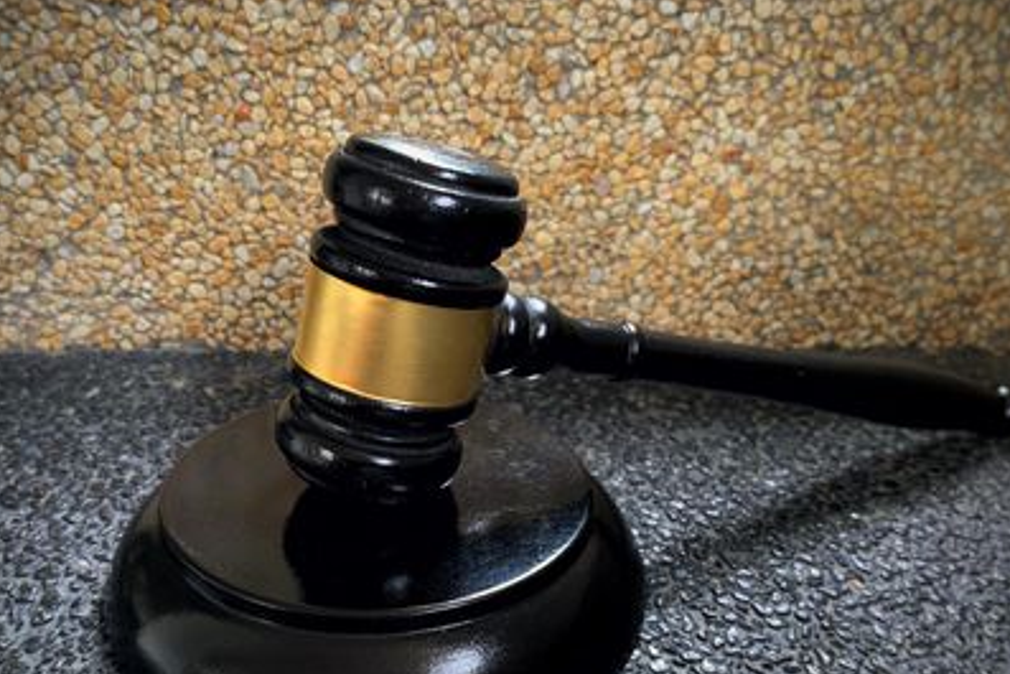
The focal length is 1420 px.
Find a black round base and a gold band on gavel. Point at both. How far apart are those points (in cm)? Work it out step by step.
Black round base: pixel (372, 598), depth ≈ 29.3 cm
Gold band on gavel: pixel (390, 344), depth ≈ 29.4 cm
Difference in the image plane ≈ 5.3 cm
Depth difference = 29.4 − 29.3 = 0.1 cm
Straight-line distance = √(difference in the image plane² + depth difference²) = √(5.3² + 0.1²) = 5.3 cm
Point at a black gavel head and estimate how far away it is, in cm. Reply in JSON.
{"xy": [398, 316], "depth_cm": 29.2}
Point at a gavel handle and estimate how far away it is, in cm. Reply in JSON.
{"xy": [751, 372], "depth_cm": 37.3}
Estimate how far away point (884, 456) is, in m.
0.437
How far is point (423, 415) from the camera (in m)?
0.302
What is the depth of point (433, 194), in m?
0.281
